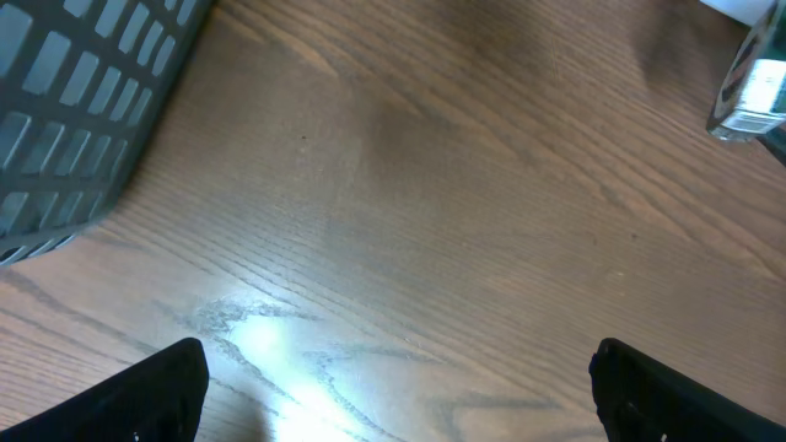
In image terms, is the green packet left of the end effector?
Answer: No
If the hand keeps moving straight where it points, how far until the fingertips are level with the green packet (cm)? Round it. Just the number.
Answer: 13
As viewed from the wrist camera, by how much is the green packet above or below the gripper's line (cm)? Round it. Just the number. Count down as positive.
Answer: -4
